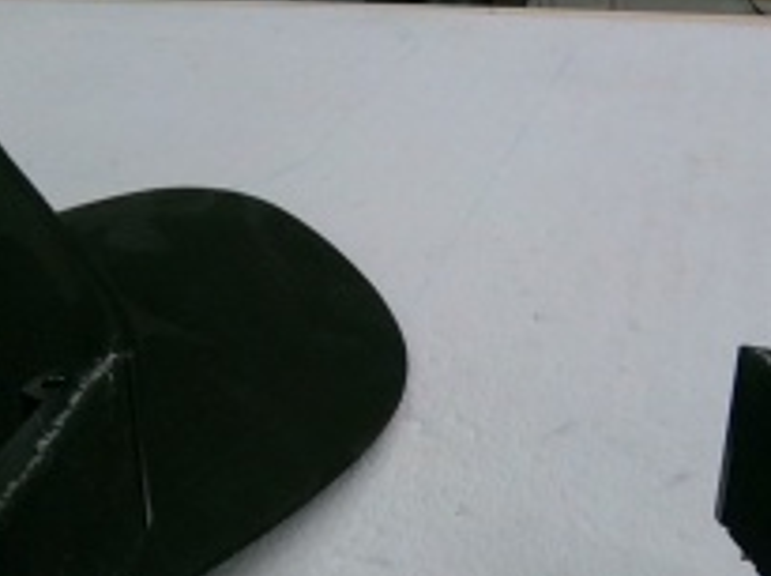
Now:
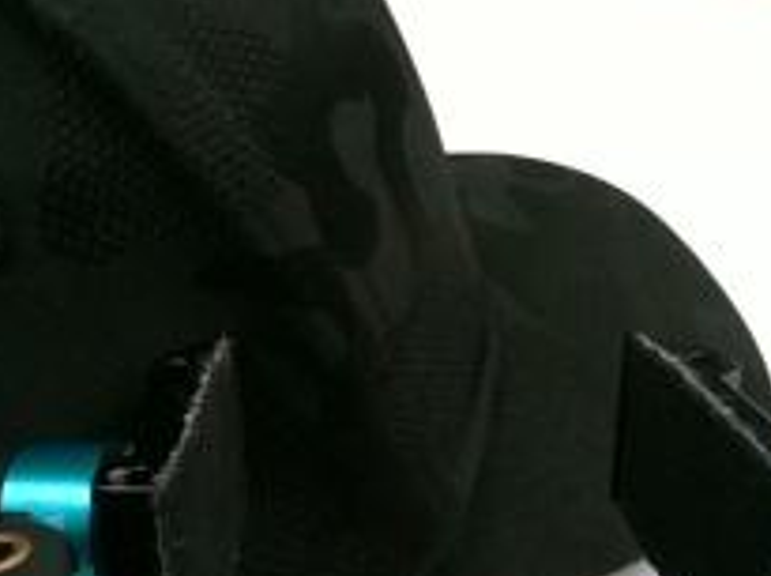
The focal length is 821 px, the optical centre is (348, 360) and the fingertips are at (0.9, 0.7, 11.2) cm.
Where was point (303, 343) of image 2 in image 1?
out of view
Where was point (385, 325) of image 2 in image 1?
out of view
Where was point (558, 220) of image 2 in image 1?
[193, 236]
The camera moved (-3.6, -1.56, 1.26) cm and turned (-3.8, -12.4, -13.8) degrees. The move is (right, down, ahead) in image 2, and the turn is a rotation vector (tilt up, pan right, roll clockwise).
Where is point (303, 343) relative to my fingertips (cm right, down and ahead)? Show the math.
In image 1: out of view, so can't triangulate
Estimated depth ≈ 11.7 cm
Right of the camera = (x − centre x) × depth / focal length = (303 − 348) × 11.7 / 821 = -0.6 cm
Down from the camera = (y − centre y) × depth / focal length = (343 − 360) × 11.7 / 821 = -0.2 cm
From the fingertips = (right, down, depth) − fingertips = (-0.6, -0.2, 11.7) − (0.9, 0.7, 11.2) = (-1.5, -0.9, 0.5) cm
Would closing now pinch that exact spot? maybe
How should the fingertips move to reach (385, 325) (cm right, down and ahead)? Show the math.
In image 1: out of view, so can't triangulate
Estimated depth ≈ 12.9 cm
Right of the camera = (x − centre x) × depth / focal length = (385 − 348) × 12.9 / 821 = 0.6 cm
Down from the camera = (y − centre y) × depth / focal length = (325 − 360) × 12.9 / 821 = -0.5 cm
From the fingertips = (right, down, depth) − fingertips = (0.6, -0.5, 12.9) − (0.9, 0.7, 11.2) = (-0.3, -1.2, 1.7) cm
Would closing now pinch that exact spot? no
